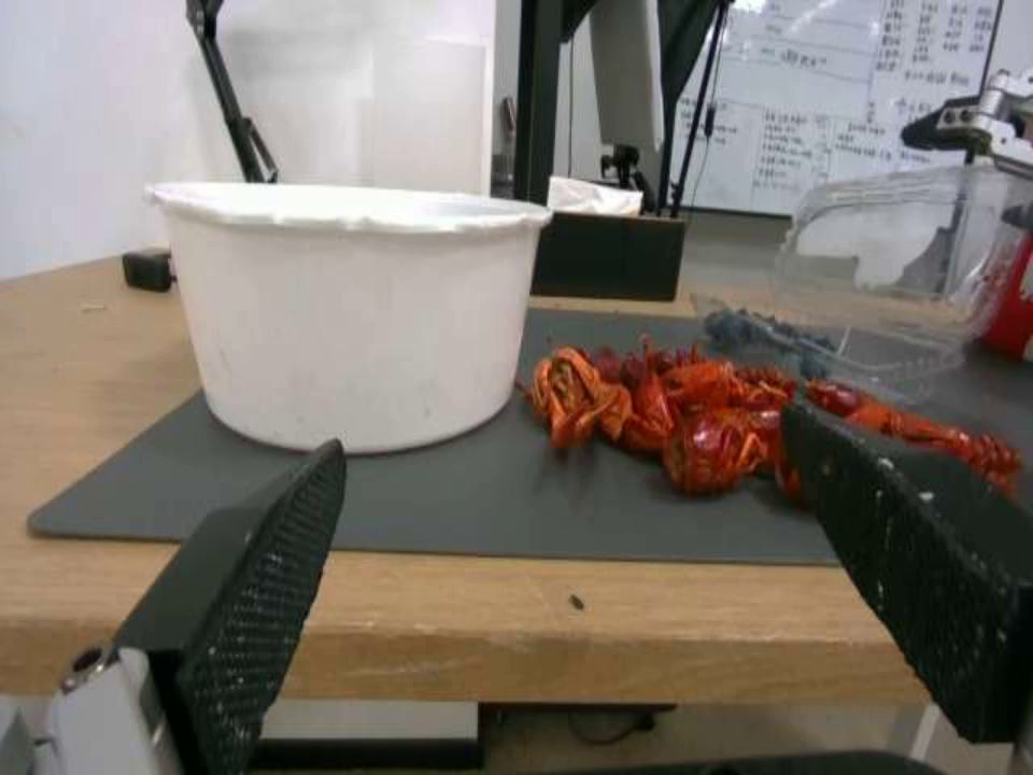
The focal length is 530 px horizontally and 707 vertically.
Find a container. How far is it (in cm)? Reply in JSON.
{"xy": [356, 313], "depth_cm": 23.8}
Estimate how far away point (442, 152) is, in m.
0.73
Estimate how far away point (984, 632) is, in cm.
6.8
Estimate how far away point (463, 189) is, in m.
0.75
